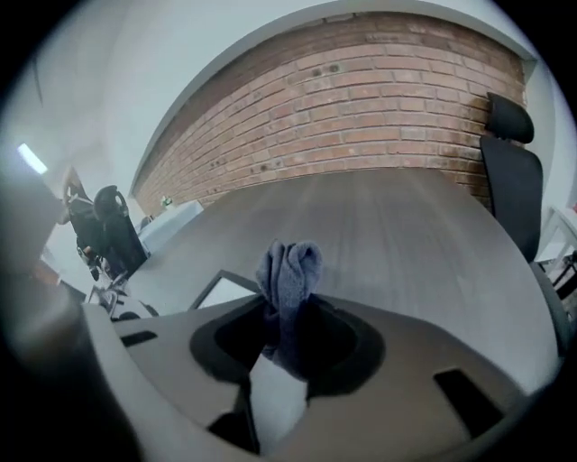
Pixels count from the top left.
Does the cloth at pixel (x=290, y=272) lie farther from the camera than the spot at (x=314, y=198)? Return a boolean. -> false
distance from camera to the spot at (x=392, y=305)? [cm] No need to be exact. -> Estimated at 14cm.
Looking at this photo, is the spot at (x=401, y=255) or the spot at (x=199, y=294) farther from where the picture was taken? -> The spot at (x=199, y=294) is further.
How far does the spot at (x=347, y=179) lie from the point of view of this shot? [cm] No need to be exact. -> Its depth is about 49cm.
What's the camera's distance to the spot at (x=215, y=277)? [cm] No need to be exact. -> Approximately 27cm.
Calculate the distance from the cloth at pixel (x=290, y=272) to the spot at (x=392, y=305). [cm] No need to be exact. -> Just about 16cm.
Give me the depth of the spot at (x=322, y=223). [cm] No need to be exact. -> I'd say 32cm.
